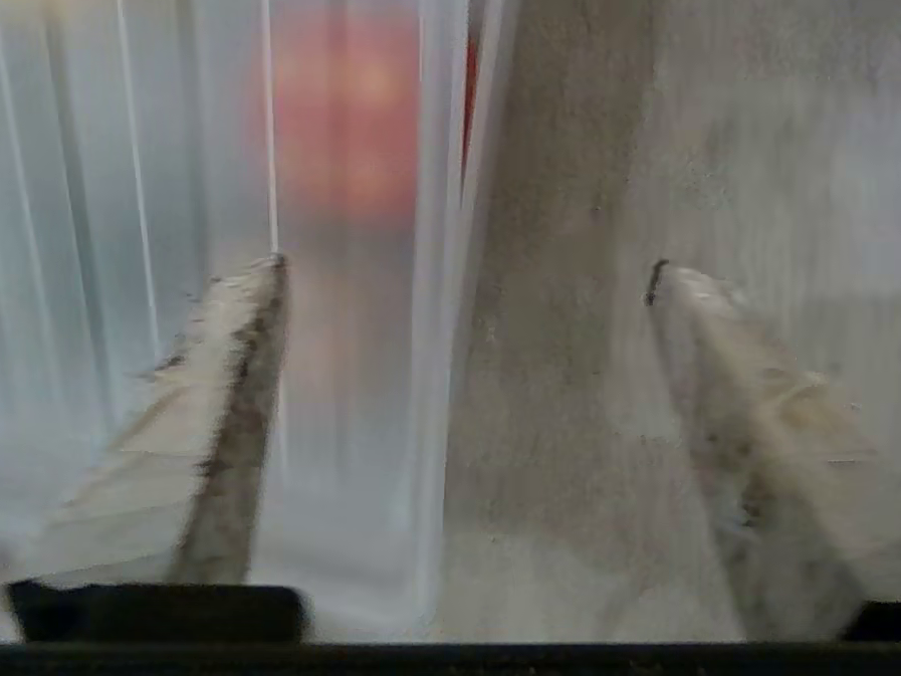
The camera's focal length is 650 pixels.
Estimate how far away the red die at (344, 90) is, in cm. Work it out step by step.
Physical span ≈ 6.4 cm
Opposite edges: (341, 219), (346, 16)
Span in pixels = √((346 − 341)² + (219 − 16)²) = 203 px
Distance = focal length × physical span ÷ span in pixels = 650 × 6.4 ÷ 203 = 20.5 cm
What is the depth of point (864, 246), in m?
0.176
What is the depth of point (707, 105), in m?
0.178
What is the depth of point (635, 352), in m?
0.205
